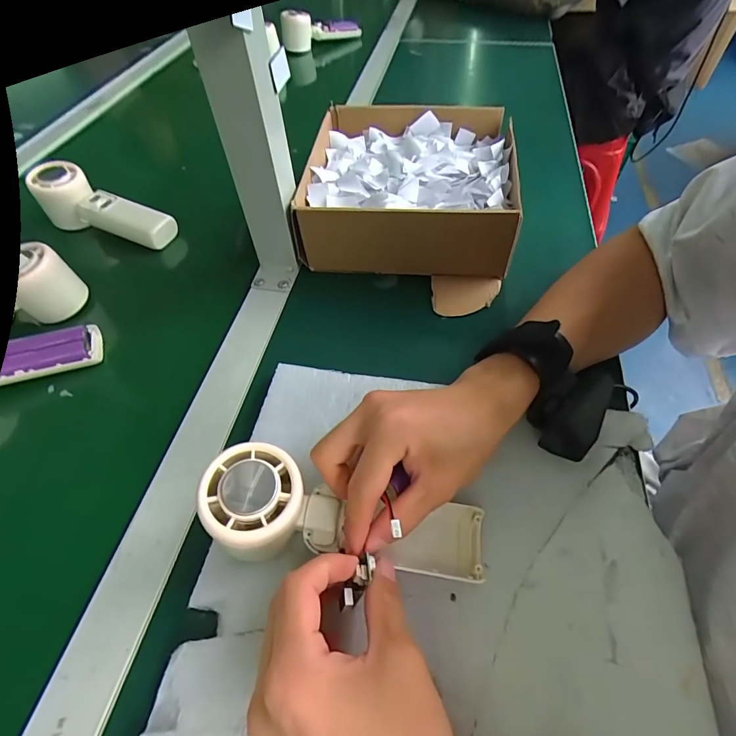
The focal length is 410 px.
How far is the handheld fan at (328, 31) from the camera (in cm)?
85.3
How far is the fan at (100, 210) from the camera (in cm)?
46.2
